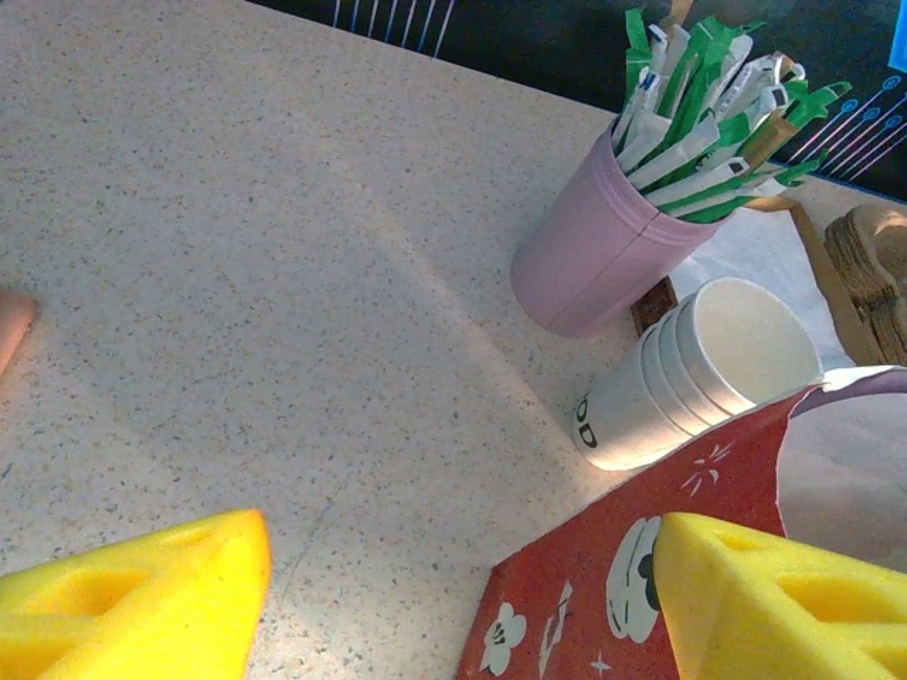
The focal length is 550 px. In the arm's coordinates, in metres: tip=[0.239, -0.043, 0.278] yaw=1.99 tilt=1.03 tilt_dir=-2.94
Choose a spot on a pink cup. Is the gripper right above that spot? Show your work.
Pink cup: at (603, 247)
Spot straight below the gripper: (303, 620)
Error right in the picture ≈ 0.158 m
Error up in the picture ≈ 0.229 m
Picture right, in the arm's axes = (cos(yaw), sin(yaw)) = (cos(1.99), sin(1.99)) = (-0.407, 0.913)
Picture up, in the arm's axes = (-sin(yaw), cos(yaw)) = (-0.913, -0.407)
Move = error right × picture right + error up × picture up = 0.158 × (-0.407, 0.913) + 0.229 × (-0.913, -0.407) = (-0.273, 0.051) m
Target = tip + move = (0.239, -0.043) + (-0.273, 0.051) = (-0.034, 0.008) m
Distance to move = √((-0.273)² + 0.051²) = 0.278 m
Lined up (within 0.02 m)? 0.278 ≥ 0.02, so no
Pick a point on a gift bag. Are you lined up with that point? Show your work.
Gift bag: at (569, 609)
Spot straight below the gripper: (303, 620)
Error right in the picture ≈ 0.088 m
Error up in the picture ≈ -0.001 m
Picture right, in the arm's axes = (cos(yaw), sin(yaw)) = (cos(1.99), sin(1.99)) = (-0.407, 0.913)
Picture up, in the arm's axes = (-sin(yaw), cos(yaw)) = (-0.913, -0.407)
Move = error right × picture right + error up × picture up = 0.088 × (-0.407, 0.913) + (-0.001) × (-0.913, -0.407) = (-0.035, 0.081) m
Target = tip + move = (0.239, -0.043) + (-0.035, 0.081) = (0.204, 0.038) m
Distance to move = √((-0.035)² + 0.081²) = 0.088 m
Lined up (within 0.02 m)? 0.088 ≥ 0.02, so no
